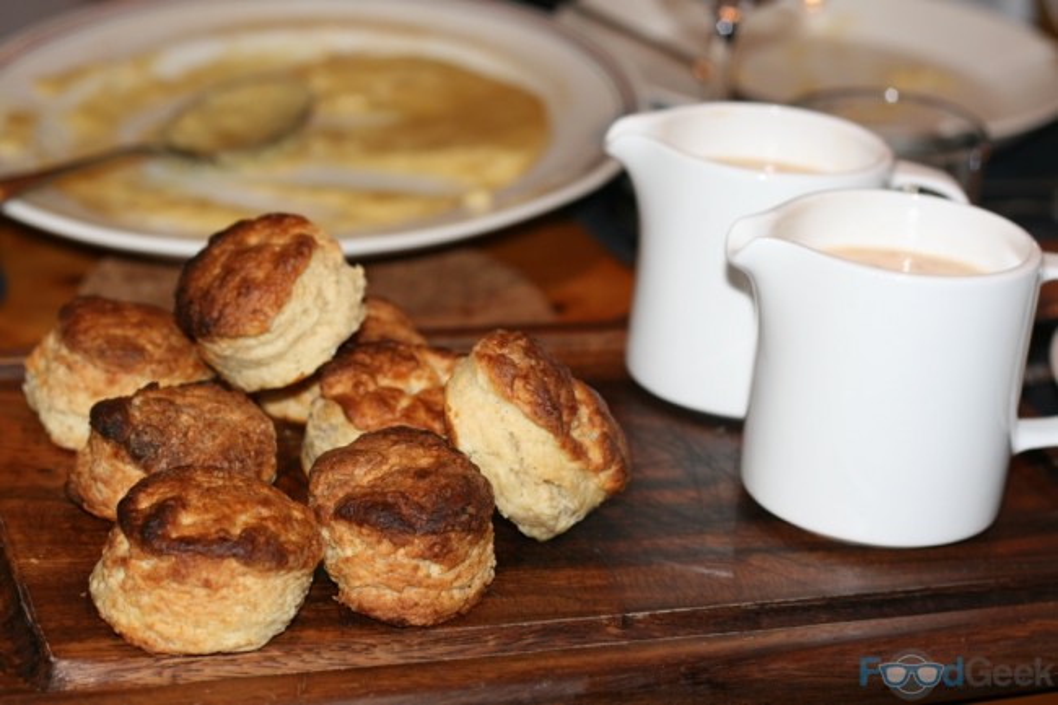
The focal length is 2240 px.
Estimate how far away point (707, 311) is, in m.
0.62
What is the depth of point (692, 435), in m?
0.62
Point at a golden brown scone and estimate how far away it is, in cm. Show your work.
Position in the image: (204, 562)
Endpoints: (90, 586), (319, 539)
Size in the image = sqrt((319 - 90)^2 + (586 - 539)^2) = 234 px
True size: about 5.3 cm
Distance = focal length * true size / size in the image = 2240 * 5.3 / 234 = 50.7 cm
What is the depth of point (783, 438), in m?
0.57
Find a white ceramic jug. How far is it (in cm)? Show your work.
Position in the image: (700, 217)
Endpoints: (638, 380), (791, 109)
Size in the image = sqrt((791 - 638)^2 + (380 - 109)^2) = 311 px
True size: about 8.6 cm
Distance = focal length * true size / size in the image = 2240 * 8.6 / 311 = 61.9 cm
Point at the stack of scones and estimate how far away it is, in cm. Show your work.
Position in the image: (355, 448)
Endpoints: (43, 424), (629, 468)
Size in the image = sqrt((629 - 43)^2 + (468 - 424)^2) = 588 px
True size: about 14.4 cm
Distance = focal length * true size / size in the image = 2240 * 14.4 / 588 = 54.9 cm
